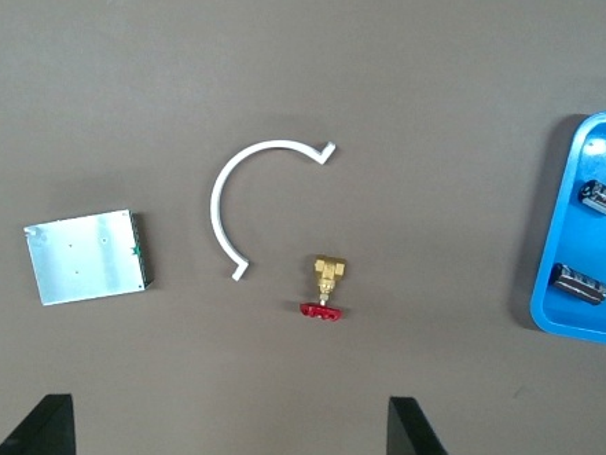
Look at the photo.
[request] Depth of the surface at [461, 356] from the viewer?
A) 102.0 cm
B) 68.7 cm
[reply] B
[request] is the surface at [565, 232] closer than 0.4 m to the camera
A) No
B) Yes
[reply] A
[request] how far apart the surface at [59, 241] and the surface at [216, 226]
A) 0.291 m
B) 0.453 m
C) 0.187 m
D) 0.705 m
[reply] C
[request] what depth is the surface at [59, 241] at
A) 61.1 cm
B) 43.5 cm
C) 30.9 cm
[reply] A
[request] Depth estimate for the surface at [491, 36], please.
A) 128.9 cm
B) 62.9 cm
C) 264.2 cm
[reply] B
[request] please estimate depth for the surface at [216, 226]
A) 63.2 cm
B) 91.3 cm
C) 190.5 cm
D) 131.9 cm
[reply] A
